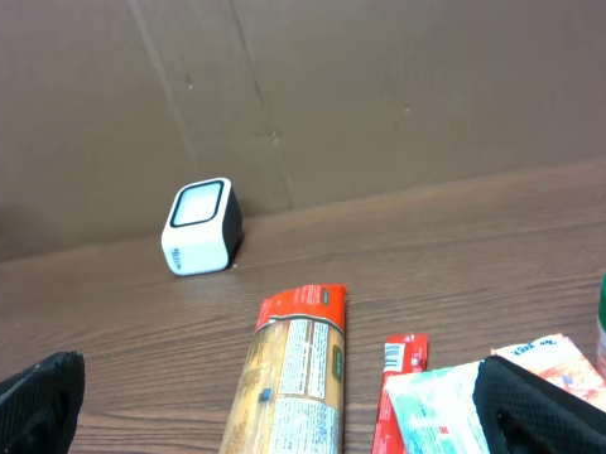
Estimate the distance from the camera to the teal pouch at (436, 404). Give it in mm. Say it as you would aloud. Answer: Two hundred fifty-six millimetres.
Is the point at (311, 114) set back farther from the camera than the point at (184, 371)? Answer: Yes.
Let me know the depth of the point at (260, 358). Give it in mm. Say it as you would aloud. Answer: Three hundred twenty-one millimetres.
please estimate depth for the point at (171, 141)
Give it in mm. Say it as you would aloud. Answer: Six hundred thirty-nine millimetres.
Camera-to-point at (307, 193) range, in mm? Say it as you would aloud. Answer: Six hundred forty millimetres.
Looking at this photo, what's the depth of the point at (326, 134), in mm? Say it as you would aloud. Answer: Five hundred ninety millimetres.
Let me know whether the point at (107, 157) is farther from the camera than 320 millimetres. Answer: Yes.
